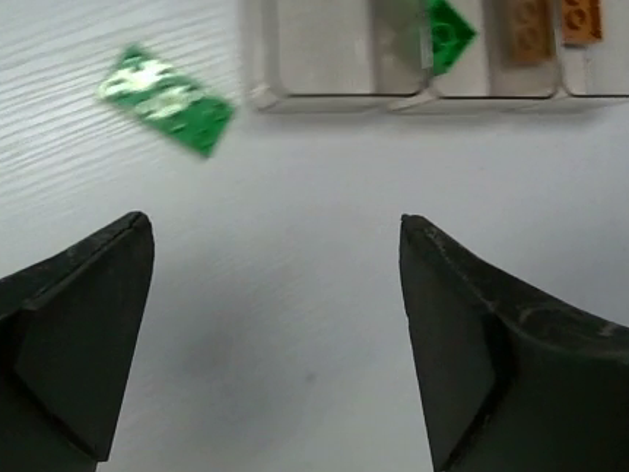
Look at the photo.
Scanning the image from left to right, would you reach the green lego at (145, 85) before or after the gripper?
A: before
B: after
A: before
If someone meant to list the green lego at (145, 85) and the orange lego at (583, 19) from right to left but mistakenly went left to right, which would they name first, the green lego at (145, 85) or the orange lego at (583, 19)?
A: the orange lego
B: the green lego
B: the green lego
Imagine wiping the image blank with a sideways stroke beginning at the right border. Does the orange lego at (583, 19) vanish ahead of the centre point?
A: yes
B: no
A: yes
